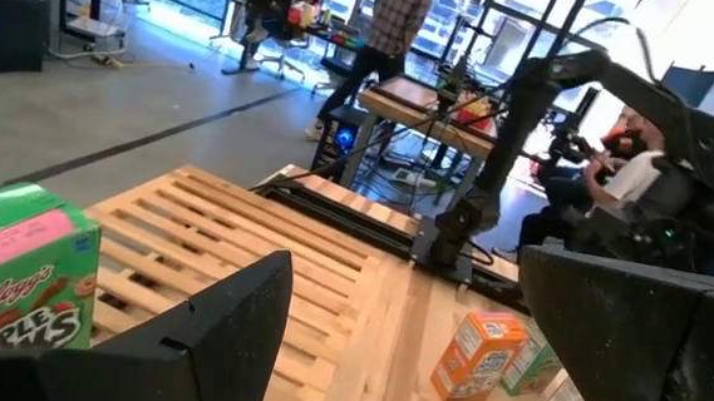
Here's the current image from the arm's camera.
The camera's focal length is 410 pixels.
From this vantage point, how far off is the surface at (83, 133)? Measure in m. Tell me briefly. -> I'd estimate 2.37 m.
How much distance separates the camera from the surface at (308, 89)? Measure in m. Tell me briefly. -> Roughly 4.50 m.
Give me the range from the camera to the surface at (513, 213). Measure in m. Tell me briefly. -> Roughly 3.29 m.
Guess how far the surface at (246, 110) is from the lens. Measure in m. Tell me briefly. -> It's 3.55 m away.
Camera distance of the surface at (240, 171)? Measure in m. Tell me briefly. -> Maybe 2.60 m.
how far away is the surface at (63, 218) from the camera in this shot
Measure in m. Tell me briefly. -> Approximately 0.16 m.
